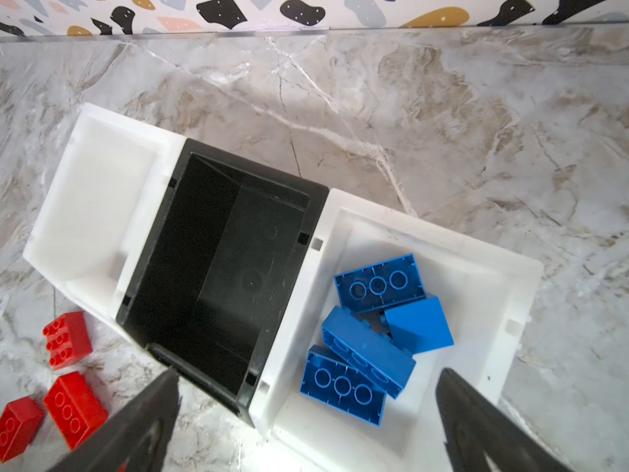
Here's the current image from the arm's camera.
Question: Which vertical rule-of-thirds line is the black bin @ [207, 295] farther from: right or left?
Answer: Right.

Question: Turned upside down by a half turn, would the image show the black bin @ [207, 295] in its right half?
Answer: Yes.

